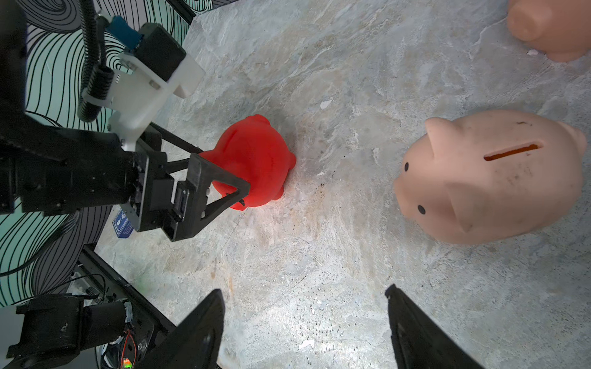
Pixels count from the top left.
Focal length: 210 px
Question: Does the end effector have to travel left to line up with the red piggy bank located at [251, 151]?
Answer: Yes.

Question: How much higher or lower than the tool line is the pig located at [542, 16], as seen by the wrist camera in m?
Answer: 0.13m up.

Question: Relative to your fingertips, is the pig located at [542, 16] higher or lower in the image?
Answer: Higher.

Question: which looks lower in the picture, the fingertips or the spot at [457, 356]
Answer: The spot at [457, 356].

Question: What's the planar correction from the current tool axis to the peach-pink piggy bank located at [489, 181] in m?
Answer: 0.13m right; 0.02m up.

